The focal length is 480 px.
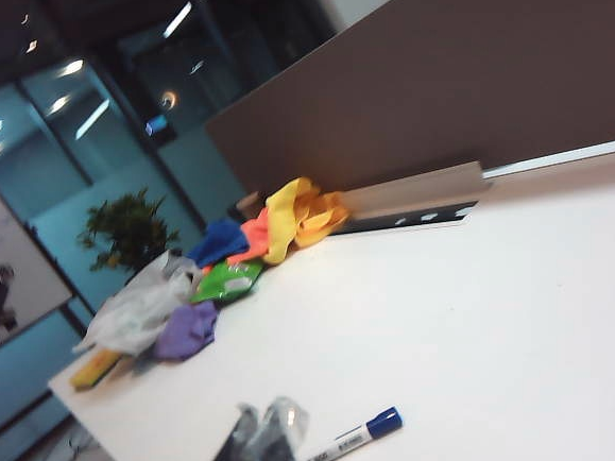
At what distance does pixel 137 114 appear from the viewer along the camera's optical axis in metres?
3.705

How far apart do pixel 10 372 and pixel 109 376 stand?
237.1 centimetres

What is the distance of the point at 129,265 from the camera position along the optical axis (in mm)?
1118

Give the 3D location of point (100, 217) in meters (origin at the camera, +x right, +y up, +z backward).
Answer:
(-0.470, 0.030, -1.101)

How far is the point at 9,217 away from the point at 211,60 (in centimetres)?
240.3

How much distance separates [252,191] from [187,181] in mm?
2636

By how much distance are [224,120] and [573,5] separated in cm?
84.8

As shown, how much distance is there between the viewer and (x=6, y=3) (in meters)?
3.025

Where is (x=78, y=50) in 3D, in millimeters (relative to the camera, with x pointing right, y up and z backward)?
(-1617, 1270, -3406)

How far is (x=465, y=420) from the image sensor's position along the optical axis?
1.380 feet

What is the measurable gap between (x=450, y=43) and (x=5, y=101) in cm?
342.4

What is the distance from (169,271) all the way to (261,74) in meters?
3.223

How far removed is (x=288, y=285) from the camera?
0.922 meters

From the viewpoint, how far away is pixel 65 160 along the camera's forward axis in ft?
11.264

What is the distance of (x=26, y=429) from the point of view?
9.249 ft

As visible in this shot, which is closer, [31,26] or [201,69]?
[31,26]

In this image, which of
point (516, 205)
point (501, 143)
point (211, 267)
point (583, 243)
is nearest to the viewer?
point (583, 243)

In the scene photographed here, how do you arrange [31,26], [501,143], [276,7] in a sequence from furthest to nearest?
[276,7] > [31,26] > [501,143]

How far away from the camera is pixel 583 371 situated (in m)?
0.400

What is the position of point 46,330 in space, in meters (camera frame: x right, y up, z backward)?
(-1.612, -0.619, -3.007)

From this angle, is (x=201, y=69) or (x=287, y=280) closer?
(x=287, y=280)

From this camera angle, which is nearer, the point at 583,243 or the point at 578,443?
the point at 578,443

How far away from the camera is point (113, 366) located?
3.475ft
